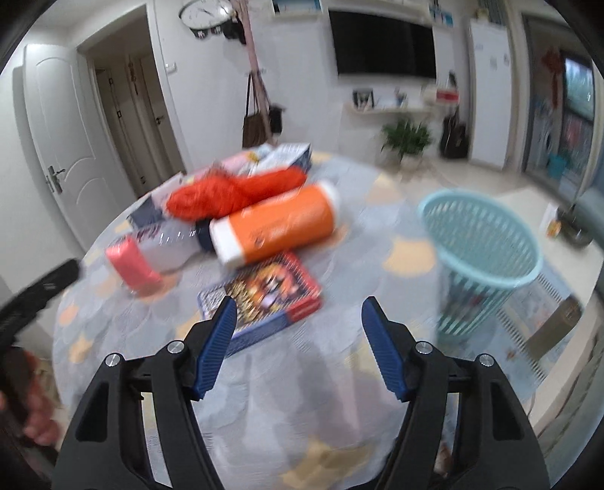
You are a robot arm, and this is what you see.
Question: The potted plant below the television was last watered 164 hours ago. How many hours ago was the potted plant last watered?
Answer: The potted plant was last watered 164 hours ago.

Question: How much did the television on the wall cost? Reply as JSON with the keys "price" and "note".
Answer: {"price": null, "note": "The price of the television can't be told from the photo."}

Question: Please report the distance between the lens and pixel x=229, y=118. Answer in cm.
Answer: 155.9

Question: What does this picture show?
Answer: A gripper with black and blue fingers is in front of a table holding several colourful items, in a room with a basket, a plant and a television on the wall.

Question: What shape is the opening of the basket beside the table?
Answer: The opening of the basket is round.

